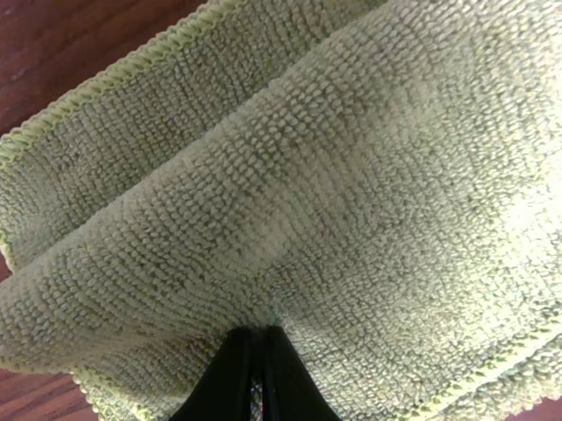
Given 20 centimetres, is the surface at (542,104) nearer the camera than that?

Yep.

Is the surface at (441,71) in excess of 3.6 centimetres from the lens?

Yep.

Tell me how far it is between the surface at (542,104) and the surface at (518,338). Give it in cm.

Measured in 3D, the distance from the surface at (542,104) to the surface at (518,338) is 5.5 centimetres.

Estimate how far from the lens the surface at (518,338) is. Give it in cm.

The distance between the lens and the surface at (518,338) is 9.7 centimetres.

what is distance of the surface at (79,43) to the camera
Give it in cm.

The distance from the camera to the surface at (79,43) is 8.3 centimetres.

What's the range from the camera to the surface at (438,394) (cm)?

The camera sees the surface at (438,394) at a depth of 9.8 centimetres.

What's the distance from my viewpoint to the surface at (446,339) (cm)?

In camera coordinates, the surface at (446,339) has a depth of 9.5 centimetres.

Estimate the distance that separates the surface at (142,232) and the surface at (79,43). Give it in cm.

The vector from the surface at (142,232) to the surface at (79,43) has a length of 4.6 centimetres.

